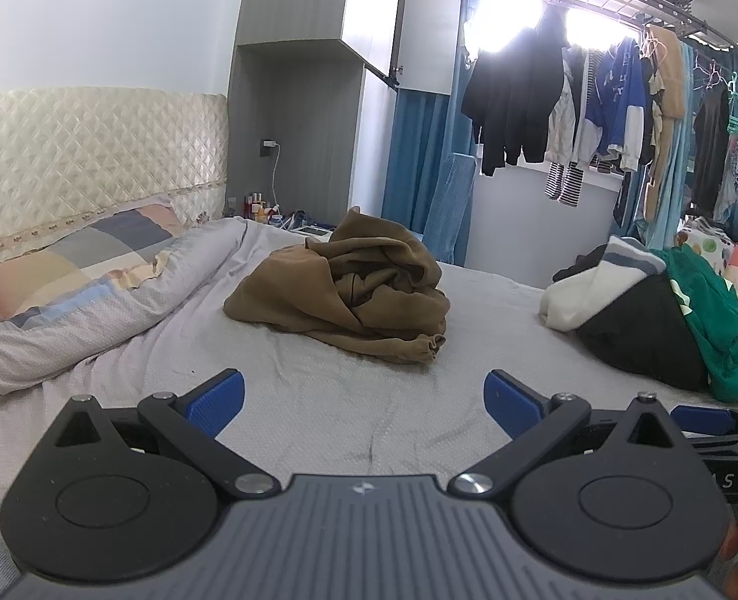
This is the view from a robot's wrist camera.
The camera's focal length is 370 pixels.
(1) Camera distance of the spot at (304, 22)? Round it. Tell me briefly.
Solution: That's 1.2 m.
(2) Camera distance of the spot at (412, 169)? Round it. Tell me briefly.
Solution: That's 2.6 m.
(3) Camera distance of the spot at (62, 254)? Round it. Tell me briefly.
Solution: That's 0.7 m.
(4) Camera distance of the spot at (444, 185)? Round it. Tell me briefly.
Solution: That's 1.8 m.
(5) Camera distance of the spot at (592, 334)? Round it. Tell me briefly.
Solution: That's 0.7 m.
